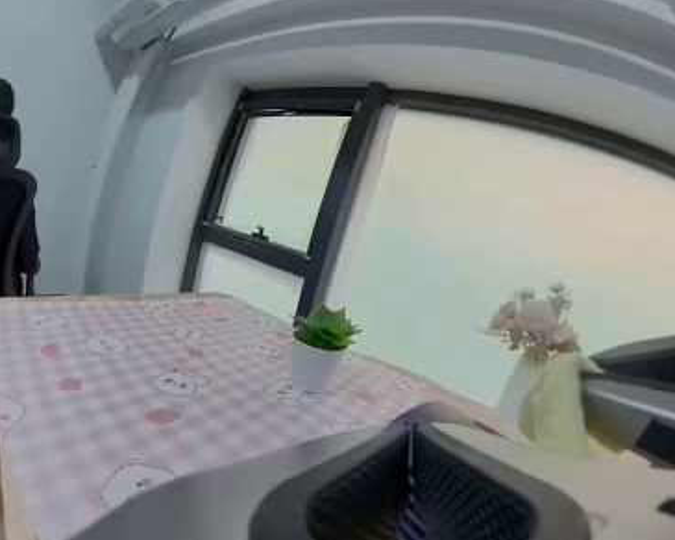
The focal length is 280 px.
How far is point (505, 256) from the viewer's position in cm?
94.7

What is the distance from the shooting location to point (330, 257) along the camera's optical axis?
1255mm

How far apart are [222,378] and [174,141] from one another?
157.2 cm

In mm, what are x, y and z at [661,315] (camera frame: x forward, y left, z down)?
(603, -1206, 159)

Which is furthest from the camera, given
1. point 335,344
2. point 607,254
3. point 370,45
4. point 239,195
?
point 239,195

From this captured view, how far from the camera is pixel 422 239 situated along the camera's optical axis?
1.122 metres

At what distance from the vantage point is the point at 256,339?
710 mm

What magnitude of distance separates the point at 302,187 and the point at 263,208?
28.1cm

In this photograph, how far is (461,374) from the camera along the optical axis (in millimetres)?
1004

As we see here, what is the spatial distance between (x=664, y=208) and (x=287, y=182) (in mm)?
1769

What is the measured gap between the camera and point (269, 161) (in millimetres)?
1586

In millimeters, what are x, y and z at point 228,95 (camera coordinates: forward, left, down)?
(1609, 712, -1065)

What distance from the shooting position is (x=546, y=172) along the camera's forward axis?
2.882 feet

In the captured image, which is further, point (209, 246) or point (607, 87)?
point (209, 246)

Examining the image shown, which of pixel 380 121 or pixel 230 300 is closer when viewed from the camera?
pixel 230 300

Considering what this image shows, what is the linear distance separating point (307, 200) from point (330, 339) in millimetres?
1048

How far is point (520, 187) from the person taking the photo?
36.59 inches

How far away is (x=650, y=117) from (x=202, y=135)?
2141mm

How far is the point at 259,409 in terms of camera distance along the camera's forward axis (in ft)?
1.401

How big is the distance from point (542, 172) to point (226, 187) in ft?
5.685

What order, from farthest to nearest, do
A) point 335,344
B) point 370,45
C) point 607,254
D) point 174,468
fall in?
1. point 370,45
2. point 607,254
3. point 335,344
4. point 174,468

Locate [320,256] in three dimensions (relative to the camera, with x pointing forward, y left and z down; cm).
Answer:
(124.3, 7.4, -6.1)

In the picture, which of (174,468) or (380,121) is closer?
(174,468)
